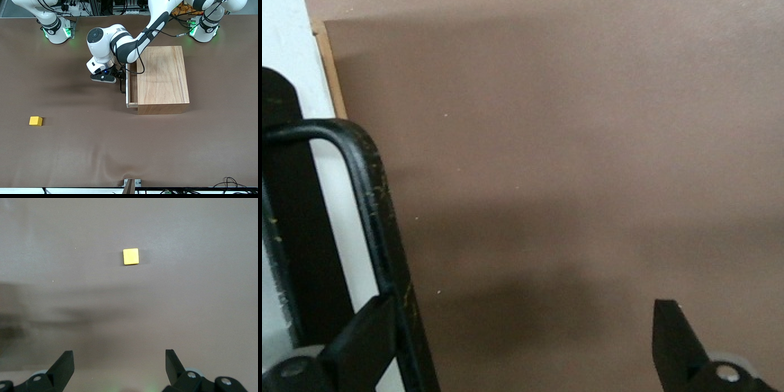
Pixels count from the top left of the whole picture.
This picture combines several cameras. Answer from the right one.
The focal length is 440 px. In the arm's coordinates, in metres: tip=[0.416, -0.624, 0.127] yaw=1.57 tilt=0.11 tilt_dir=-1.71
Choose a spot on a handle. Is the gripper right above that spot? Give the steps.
Handle: pixel (369, 188)
Going straight down, the gripper lands at: (559, 235)
Offset right in the image ≈ -0.044 m
Offset up in the image ≈ 0.055 m
Image right, in the arm's axes = (cos(yaw), sin(yaw)) = (cos(1.57), sin(1.57)) = (0.001, 1.000)
Image up, in the arm's axes = (-sin(yaw), cos(yaw)) = (-1.000, 0.001)
Move = offset right × image right + offset up × image up = -0.044 × (0.001, 1.000) + 0.055 × (-1.000, 0.001) = (-0.055, -0.044) m
Goal = tip + move = (0.416, -0.624) + (-0.055, -0.044) = (0.361, -0.668) m
Length of the move = √((-0.055)² + (-0.044)²) = 0.070 m
Lined up (within 0.02 m)? 0.070 ≥ 0.02, so no
